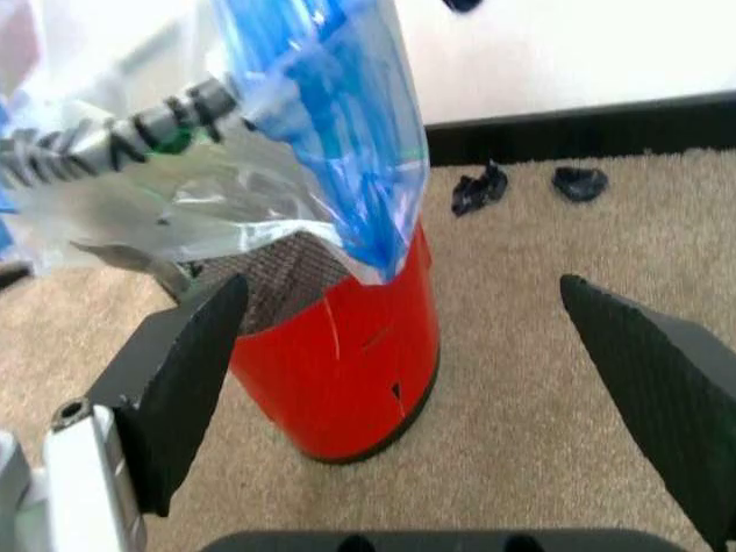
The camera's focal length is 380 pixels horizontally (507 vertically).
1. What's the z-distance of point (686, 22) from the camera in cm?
36.3
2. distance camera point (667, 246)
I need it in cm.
36.6
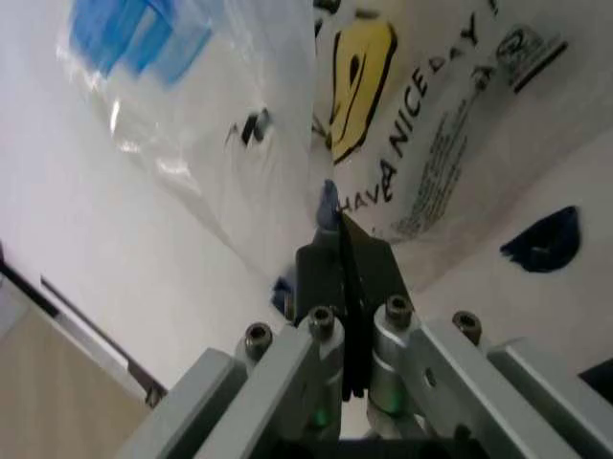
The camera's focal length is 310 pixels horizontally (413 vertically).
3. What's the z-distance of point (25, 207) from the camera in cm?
64.2
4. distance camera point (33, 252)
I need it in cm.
72.8
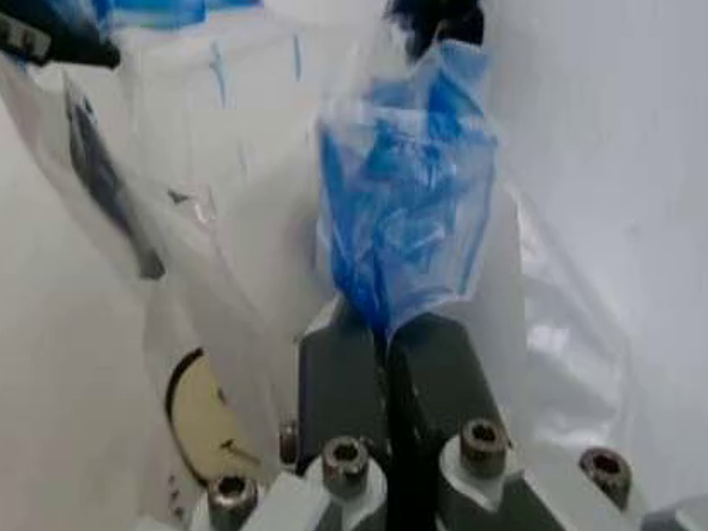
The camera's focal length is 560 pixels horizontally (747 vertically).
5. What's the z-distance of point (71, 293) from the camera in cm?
53.8
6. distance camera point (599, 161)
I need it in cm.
33.6
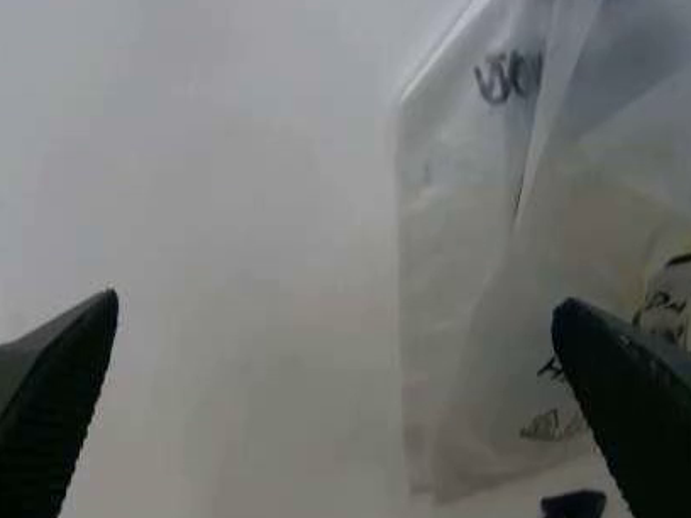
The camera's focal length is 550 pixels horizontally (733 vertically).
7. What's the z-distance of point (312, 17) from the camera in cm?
41.6
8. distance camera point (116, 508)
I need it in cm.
42.5
